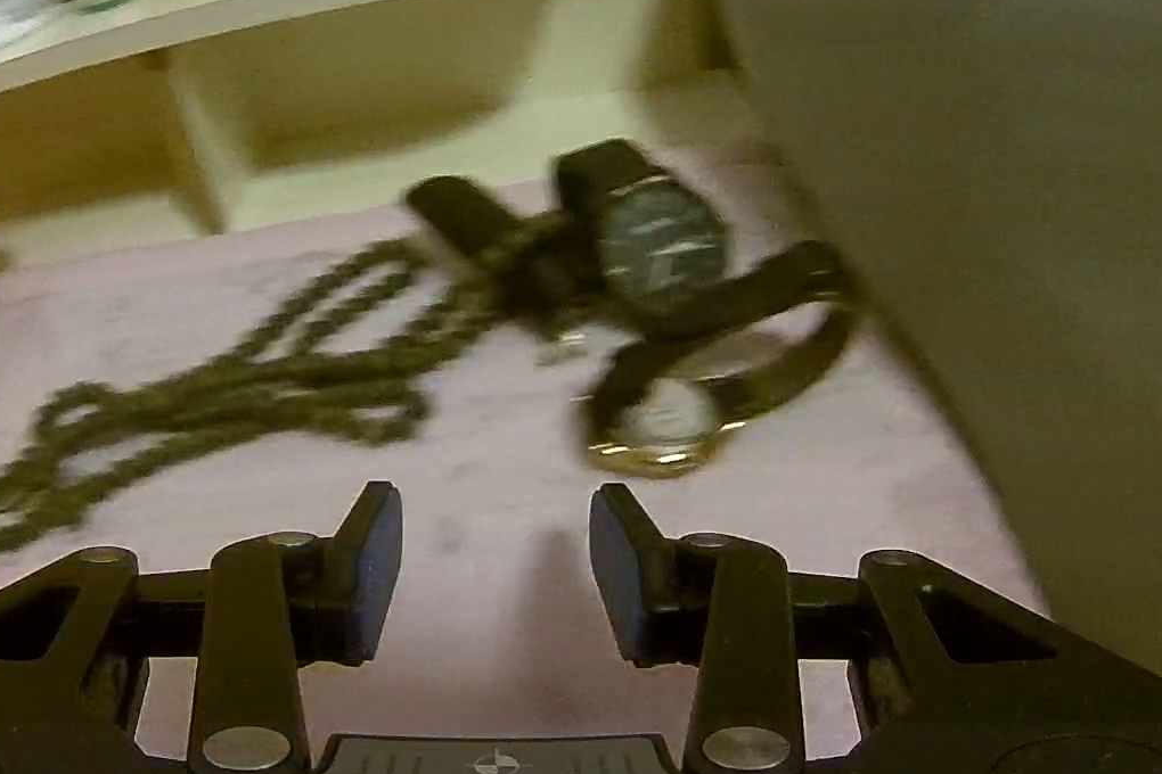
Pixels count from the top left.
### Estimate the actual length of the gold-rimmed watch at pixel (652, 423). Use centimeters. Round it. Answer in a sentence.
Along its longest axis, the gold-rimmed watch at pixel (652, 423) measures 8 cm.

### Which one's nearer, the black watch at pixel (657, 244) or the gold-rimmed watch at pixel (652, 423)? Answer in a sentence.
Between the black watch at pixel (657, 244) and the gold-rimmed watch at pixel (652, 423), the one closer to the camera is the gold-rimmed watch.

